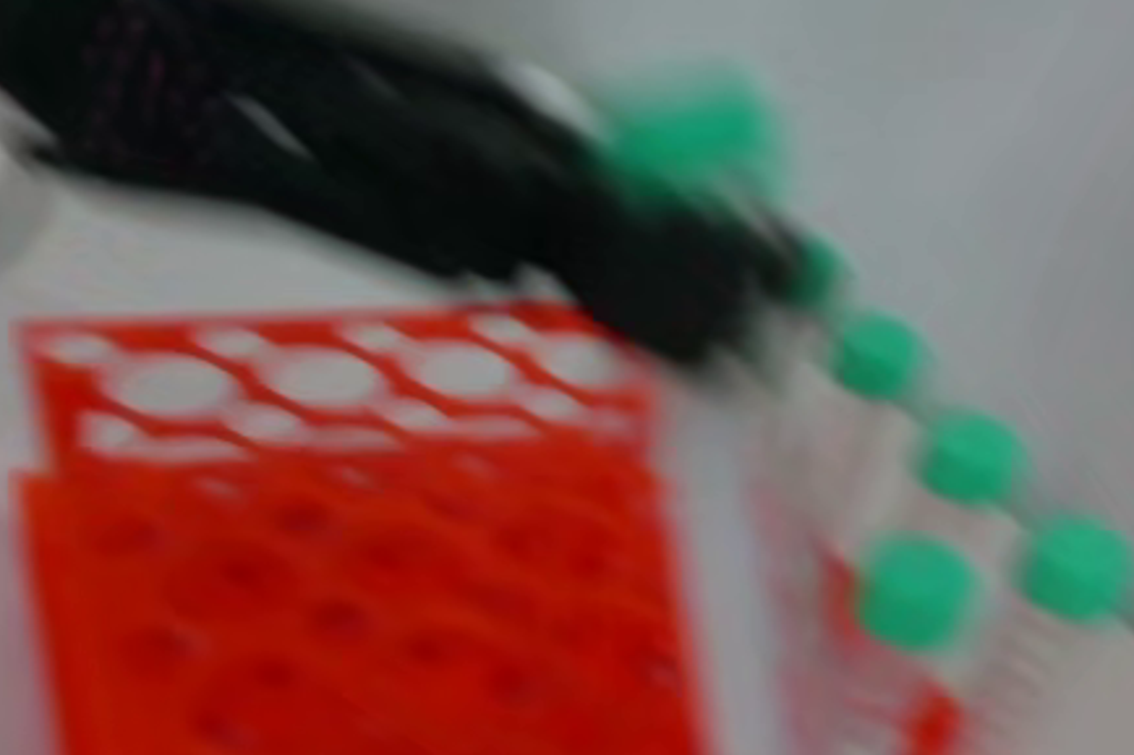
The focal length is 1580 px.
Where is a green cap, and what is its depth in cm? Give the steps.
Location: (1080, 570)
Edges: (1057, 616), (1105, 526)
Size in the image = √((1105 − 1057)² + (616 − 526)²) = 102 px
Physical size ≈ 1.9 cm
Depth = focal length × physical size ÷ size in the image = 1580 × 1.9 ÷ 102 = 29.4 cm
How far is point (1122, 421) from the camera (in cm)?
48.4
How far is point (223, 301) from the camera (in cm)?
51.5
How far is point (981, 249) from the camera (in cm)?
52.6
